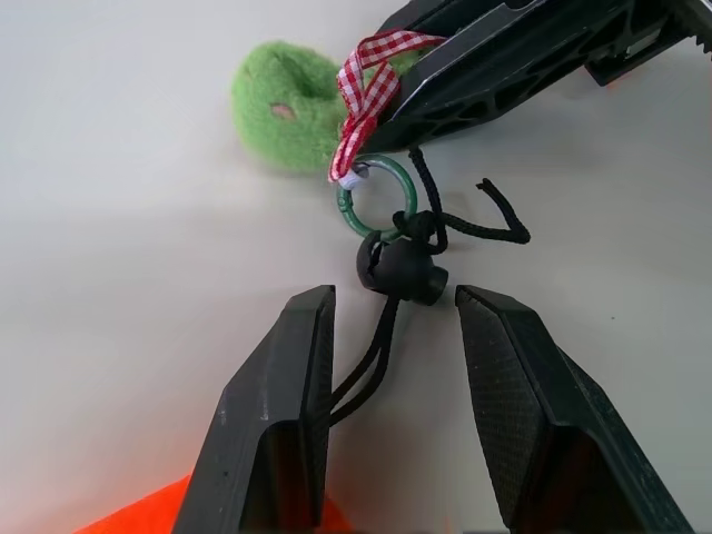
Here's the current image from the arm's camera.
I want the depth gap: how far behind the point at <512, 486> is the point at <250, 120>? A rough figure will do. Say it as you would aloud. Four centimetres.
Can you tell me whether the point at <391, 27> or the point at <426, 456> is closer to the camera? The point at <426, 456>.
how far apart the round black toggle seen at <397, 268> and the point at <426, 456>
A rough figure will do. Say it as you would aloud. Four centimetres.
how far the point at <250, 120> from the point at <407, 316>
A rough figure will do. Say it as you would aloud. Six centimetres.
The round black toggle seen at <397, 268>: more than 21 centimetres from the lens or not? No.
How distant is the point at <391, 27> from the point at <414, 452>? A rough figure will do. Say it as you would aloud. Ten centimetres.
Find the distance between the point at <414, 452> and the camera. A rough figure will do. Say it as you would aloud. Nine centimetres.
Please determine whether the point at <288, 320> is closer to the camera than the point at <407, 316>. Yes.
